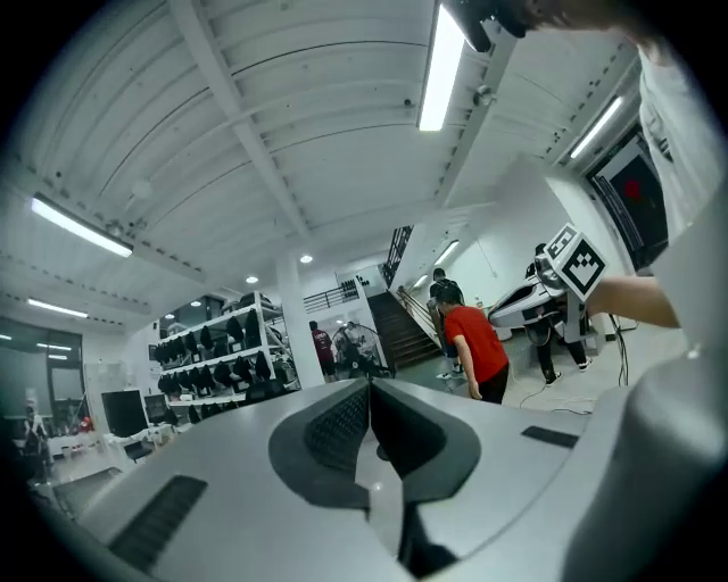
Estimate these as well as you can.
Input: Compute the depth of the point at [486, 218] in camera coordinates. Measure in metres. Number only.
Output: 2.93
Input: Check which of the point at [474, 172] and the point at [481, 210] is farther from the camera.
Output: point at [481, 210]
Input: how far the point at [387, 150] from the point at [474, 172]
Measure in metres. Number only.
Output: 1.49
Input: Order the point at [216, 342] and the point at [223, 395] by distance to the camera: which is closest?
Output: point at [223, 395]
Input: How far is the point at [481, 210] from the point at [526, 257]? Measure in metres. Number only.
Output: 1.32
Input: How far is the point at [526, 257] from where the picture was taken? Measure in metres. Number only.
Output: 2.29
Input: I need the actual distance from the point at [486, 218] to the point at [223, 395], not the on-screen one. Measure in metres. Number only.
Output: 5.08
